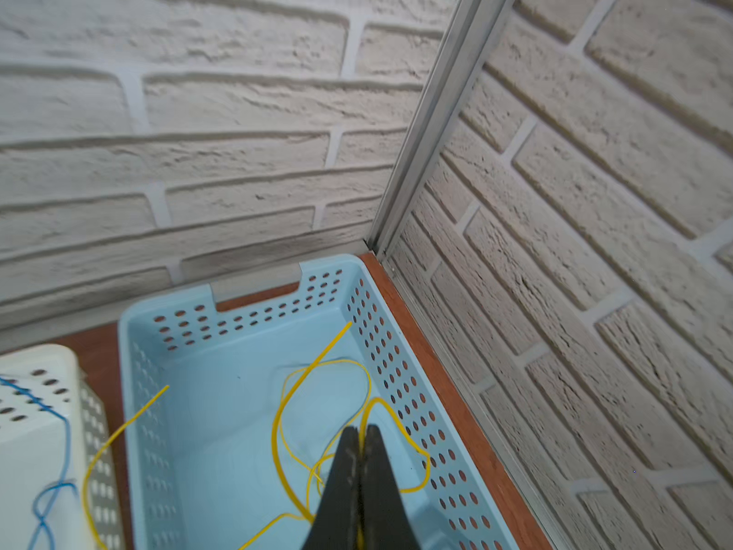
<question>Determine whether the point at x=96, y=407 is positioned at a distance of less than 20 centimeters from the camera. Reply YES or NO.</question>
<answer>NO</answer>
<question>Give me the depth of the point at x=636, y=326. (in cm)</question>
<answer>25.1</answer>
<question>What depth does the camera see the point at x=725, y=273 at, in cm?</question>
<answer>20.3</answer>
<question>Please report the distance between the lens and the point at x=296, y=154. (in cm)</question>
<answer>30.4</answer>
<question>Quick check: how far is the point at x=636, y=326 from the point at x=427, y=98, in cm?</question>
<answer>27.4</answer>
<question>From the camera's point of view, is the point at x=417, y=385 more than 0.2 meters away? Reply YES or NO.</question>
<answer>YES</answer>
